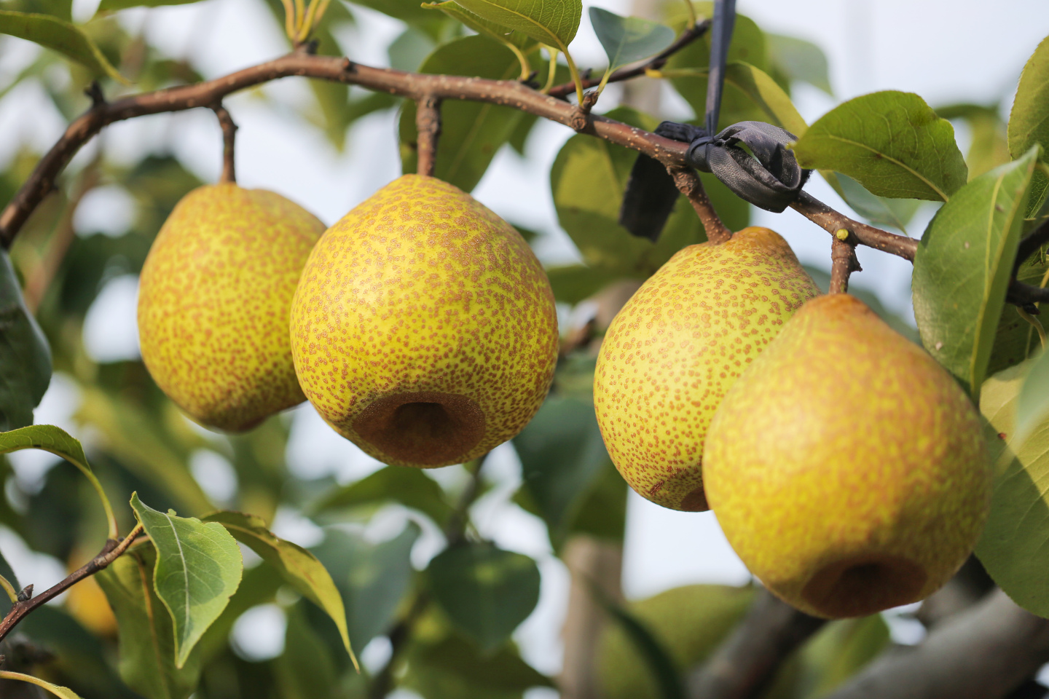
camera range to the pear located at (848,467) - 294 mm.
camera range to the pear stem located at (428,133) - 425 mm.
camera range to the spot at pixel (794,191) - 340 mm.
